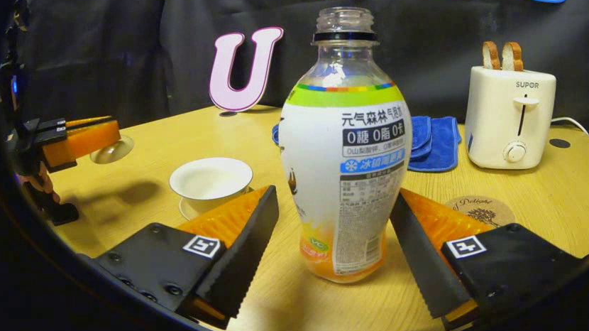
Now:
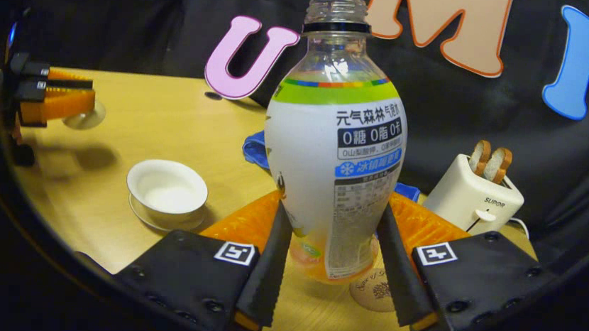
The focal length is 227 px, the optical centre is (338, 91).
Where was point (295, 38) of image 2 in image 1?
[279, 33]
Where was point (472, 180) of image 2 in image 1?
[495, 73]
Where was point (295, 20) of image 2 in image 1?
[272, 18]
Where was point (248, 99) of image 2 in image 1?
[259, 104]
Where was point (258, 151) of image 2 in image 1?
hidden
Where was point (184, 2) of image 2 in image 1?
[164, 43]
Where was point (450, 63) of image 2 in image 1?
out of view
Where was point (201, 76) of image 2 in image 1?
[209, 103]
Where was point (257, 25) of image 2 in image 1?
[240, 37]
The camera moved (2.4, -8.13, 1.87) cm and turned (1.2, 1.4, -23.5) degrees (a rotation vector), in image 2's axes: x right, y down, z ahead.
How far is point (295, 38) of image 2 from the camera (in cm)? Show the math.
Same point in image 1: (279, 33)
Lens distortion: too large to triangulate
Estimated depth ~ 68.3 cm
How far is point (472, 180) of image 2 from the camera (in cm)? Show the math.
Same point in image 1: (495, 73)
Lens distortion: too large to triangulate
Estimated depth ~ 27.8 cm
